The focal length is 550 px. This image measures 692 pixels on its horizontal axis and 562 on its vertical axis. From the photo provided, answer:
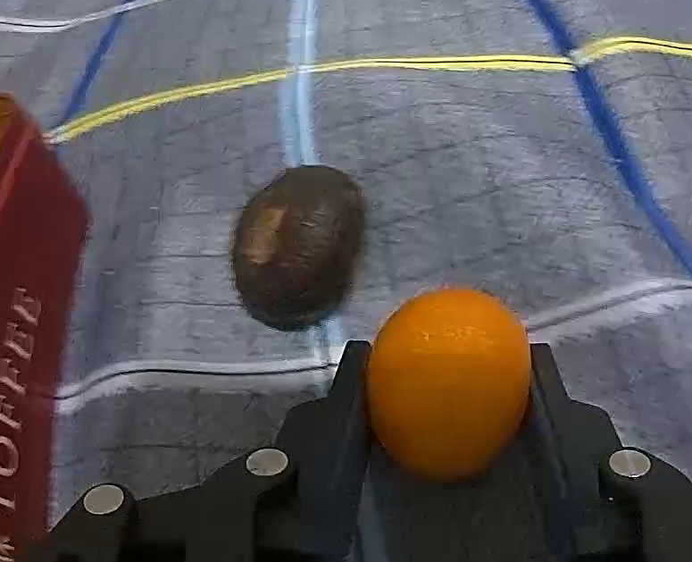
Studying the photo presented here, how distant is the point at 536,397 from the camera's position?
3.79 inches

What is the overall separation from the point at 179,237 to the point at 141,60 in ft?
0.36

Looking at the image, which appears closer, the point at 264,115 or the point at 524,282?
the point at 524,282

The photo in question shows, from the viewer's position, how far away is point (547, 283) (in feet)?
0.44

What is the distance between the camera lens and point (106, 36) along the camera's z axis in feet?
0.79

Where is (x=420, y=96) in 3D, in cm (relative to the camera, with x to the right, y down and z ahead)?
(2.4, -6.2, 17.5)

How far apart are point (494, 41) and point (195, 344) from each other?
0.503 ft

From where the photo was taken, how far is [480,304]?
10.4 centimetres

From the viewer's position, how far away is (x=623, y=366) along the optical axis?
118 millimetres

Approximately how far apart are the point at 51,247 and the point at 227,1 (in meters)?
0.15

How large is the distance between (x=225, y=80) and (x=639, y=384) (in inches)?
6.94

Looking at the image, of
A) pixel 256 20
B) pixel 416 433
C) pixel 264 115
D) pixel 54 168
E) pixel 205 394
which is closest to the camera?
pixel 416 433

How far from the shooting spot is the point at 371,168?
6.37 inches

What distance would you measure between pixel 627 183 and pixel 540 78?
0.06m

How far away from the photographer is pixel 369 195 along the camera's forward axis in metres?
0.16

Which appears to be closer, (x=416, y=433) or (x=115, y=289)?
(x=416, y=433)

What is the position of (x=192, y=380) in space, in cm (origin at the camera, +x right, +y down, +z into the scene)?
(-3.9, 2.5, 13.5)

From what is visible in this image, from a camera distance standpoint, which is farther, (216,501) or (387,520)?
(387,520)

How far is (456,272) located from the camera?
140mm

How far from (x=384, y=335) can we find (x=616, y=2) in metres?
0.20

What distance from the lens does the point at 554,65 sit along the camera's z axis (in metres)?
0.18

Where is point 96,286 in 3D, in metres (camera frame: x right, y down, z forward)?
(-0.078, 0.003, 0.158)

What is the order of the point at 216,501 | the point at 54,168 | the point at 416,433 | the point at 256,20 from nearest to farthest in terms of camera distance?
1. the point at 216,501
2. the point at 416,433
3. the point at 54,168
4. the point at 256,20
